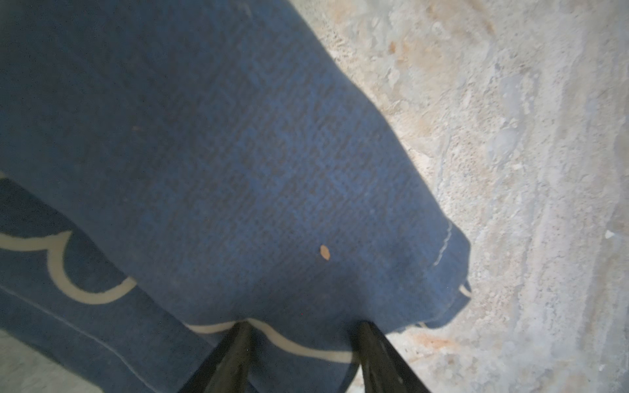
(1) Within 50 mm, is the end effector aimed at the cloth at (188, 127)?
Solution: no
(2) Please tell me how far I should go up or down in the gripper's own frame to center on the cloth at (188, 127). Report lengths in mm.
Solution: 76 mm up
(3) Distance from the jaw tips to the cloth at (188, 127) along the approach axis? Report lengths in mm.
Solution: around 8 mm
